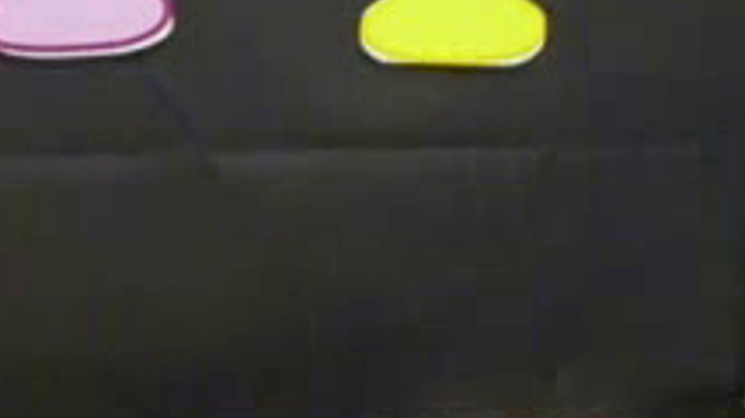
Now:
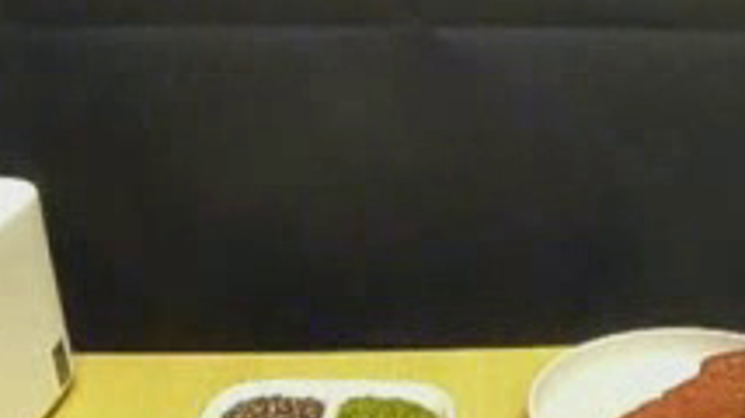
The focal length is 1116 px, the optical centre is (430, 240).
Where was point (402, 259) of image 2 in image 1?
[177, 373]
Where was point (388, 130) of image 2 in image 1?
[159, 250]
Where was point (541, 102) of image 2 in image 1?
[304, 219]
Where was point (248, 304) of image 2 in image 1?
out of view
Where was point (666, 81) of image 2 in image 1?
[422, 195]
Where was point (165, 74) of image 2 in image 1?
out of view
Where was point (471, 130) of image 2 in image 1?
[239, 248]
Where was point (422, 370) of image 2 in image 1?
out of view
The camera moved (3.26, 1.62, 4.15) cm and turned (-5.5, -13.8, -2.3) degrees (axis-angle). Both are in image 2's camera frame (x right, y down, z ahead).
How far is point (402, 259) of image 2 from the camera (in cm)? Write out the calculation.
Same point in image 1: (177, 373)
Lens distortion: too large to triangulate
Depth by eye ~ 91.2 cm
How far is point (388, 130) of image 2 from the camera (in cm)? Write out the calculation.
Same point in image 1: (159, 250)
Lens distortion: too large to triangulate
Depth by eye ~ 87.3 cm
